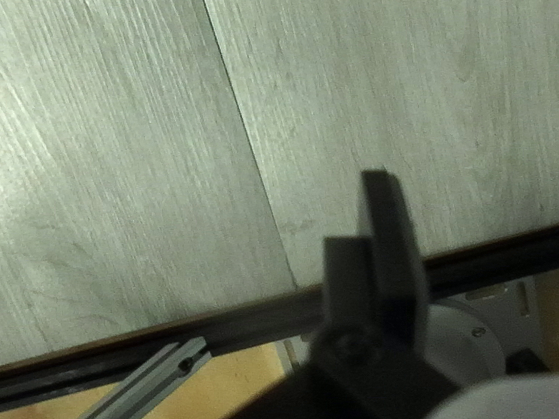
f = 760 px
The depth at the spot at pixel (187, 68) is 450 millimetres.
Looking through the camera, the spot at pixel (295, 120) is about 468 millimetres away.
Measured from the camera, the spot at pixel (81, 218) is 494 millimetres away.
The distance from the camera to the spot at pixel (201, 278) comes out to 519 millimetres.
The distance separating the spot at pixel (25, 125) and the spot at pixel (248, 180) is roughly 138 millimetres.
